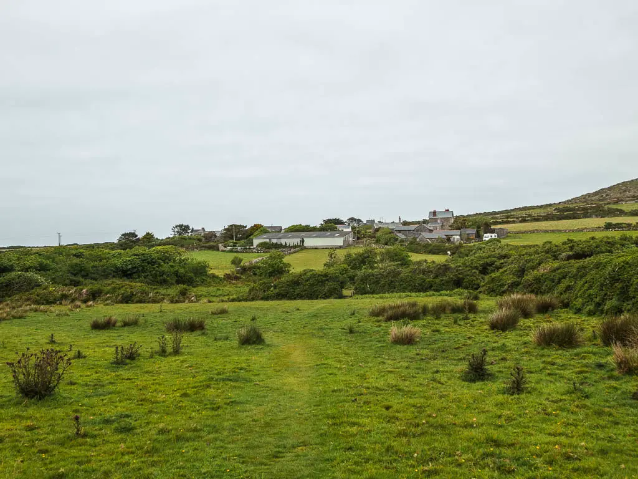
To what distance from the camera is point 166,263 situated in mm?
47812

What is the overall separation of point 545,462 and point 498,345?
738 cm

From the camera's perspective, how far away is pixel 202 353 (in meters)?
13.5

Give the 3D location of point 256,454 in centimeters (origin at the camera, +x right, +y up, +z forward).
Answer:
(-99, -340, 623)

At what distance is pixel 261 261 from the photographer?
50.9m

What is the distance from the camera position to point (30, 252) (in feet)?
169

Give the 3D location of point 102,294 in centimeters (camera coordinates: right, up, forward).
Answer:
(-1992, -507, 3631)

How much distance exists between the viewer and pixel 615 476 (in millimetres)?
4949

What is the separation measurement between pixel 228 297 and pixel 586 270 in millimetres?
27886

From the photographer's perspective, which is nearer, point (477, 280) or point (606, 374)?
point (606, 374)

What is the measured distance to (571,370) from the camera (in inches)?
364

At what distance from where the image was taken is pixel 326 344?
1475 cm

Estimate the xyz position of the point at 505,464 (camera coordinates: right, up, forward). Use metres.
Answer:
(2.59, -3.12, 5.48)

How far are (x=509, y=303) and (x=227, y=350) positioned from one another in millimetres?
12153

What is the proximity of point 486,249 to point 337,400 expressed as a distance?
40933 mm

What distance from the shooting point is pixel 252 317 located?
22.0 meters

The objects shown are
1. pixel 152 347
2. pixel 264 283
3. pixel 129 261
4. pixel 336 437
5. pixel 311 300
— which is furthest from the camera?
pixel 129 261

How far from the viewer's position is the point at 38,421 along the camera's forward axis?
724cm

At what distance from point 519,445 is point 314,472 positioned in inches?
123

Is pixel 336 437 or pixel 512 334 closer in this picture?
pixel 336 437

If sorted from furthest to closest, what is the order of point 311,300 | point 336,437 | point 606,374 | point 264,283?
1. point 264,283
2. point 311,300
3. point 606,374
4. point 336,437

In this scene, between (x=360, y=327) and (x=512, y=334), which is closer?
(x=512, y=334)

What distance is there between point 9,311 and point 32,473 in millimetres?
25138
